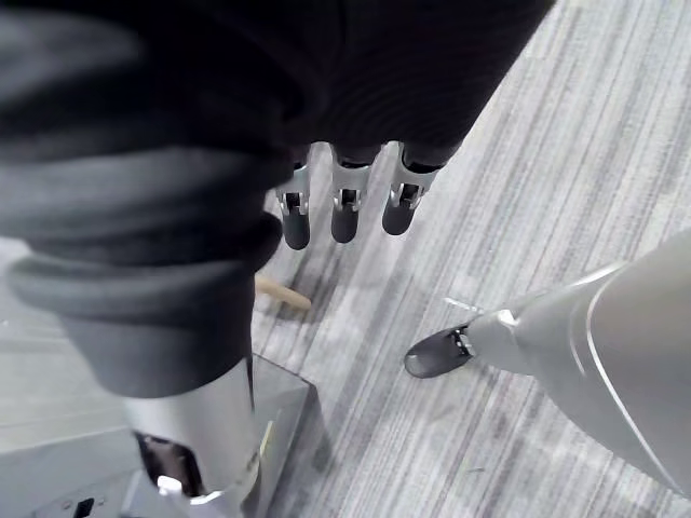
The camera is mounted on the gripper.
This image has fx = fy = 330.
Comparing the spot at pixel x=460, y=55 and the spot at pixel x=425, y=400, the more distant object is the spot at pixel x=425, y=400.
Checking the spot at pixel x=136, y=486 against the spot at pixel x=410, y=370, the one with less depth is the spot at pixel x=136, y=486.
The z-distance from the camera to the spot at pixel x=517, y=137 is 0.614 meters.
The camera sees the spot at pixel x=507, y=94 at a depth of 0.631 meters.
The depth of the spot at pixel x=620, y=116 is 0.566 meters.
From the spot at pixel x=136, y=486 to the spot at pixel x=517, y=137 it is 0.758 meters.
